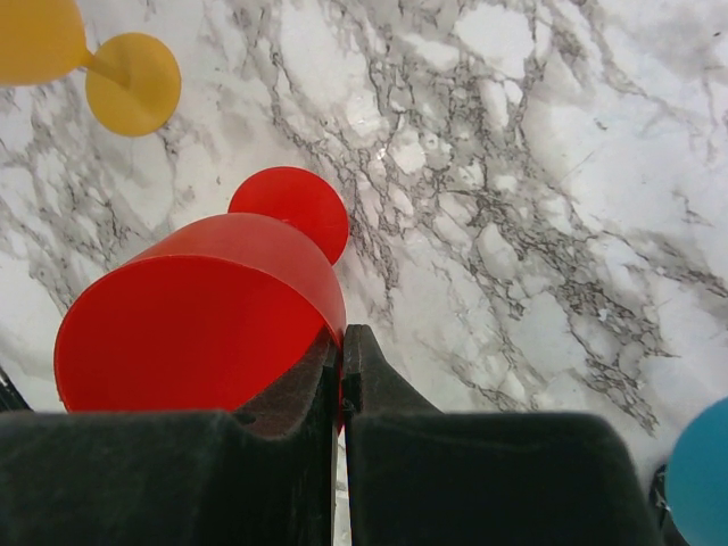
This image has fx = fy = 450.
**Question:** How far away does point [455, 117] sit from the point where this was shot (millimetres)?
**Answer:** Around 307 millimetres

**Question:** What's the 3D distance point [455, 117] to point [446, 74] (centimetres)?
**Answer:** Around 3.0 centimetres

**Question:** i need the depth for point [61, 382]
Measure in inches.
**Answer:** Around 4.8 inches

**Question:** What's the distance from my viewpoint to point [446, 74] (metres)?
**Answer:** Around 0.305 metres

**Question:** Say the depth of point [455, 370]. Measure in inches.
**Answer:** Around 12.5 inches

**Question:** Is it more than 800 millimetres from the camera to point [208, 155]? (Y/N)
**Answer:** N

